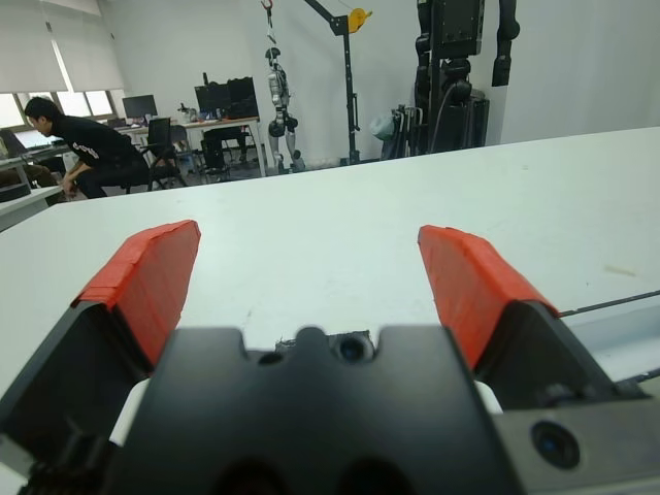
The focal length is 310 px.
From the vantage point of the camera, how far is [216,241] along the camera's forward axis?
0.39 metres

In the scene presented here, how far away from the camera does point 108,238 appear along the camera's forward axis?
439mm

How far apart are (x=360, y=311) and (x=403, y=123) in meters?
2.86

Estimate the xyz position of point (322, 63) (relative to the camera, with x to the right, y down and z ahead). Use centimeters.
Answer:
(12.8, -206.3, 326.0)

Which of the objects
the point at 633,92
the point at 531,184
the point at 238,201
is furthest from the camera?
the point at 633,92

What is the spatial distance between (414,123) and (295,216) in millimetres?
2524

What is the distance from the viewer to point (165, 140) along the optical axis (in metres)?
3.12

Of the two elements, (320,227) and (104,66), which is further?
(104,66)

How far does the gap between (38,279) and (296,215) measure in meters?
0.31

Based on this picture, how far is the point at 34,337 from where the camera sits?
0.807 ft

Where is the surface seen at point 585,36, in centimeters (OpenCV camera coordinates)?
(171.5, -138.8, 184.2)

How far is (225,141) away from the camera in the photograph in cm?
409.6

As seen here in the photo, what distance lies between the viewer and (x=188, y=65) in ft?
12.67

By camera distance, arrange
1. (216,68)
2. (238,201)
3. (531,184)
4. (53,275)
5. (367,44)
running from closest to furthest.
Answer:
(53,275)
(531,184)
(238,201)
(367,44)
(216,68)

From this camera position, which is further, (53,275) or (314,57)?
(314,57)

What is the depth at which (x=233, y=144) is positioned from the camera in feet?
13.46

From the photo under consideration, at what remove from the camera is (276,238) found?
14.66 inches

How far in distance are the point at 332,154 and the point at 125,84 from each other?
296.7 centimetres

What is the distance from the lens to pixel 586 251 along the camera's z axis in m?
0.27

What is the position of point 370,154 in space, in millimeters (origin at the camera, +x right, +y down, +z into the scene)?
(694, -1203, 3545)

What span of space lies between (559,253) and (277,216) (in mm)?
325

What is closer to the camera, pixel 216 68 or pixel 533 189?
pixel 533 189

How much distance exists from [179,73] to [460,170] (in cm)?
445.7
